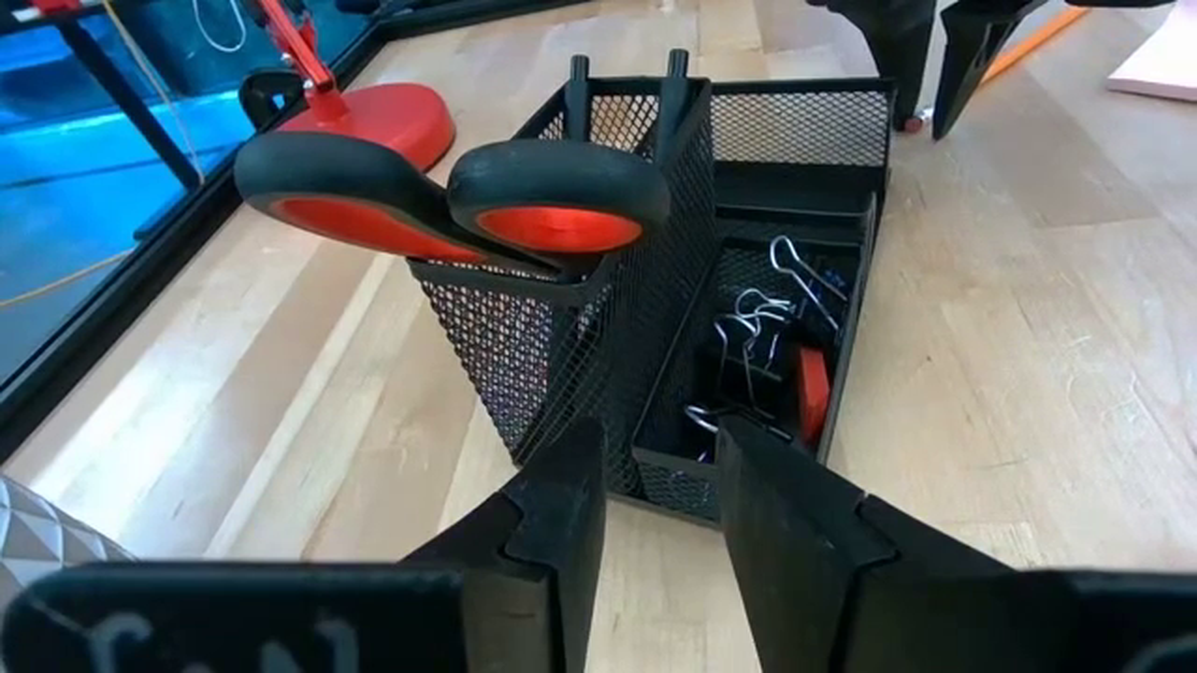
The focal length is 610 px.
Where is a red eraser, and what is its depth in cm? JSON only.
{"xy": [812, 393], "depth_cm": 19.7}
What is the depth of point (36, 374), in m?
0.306
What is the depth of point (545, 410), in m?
0.181
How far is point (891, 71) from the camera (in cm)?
31.3
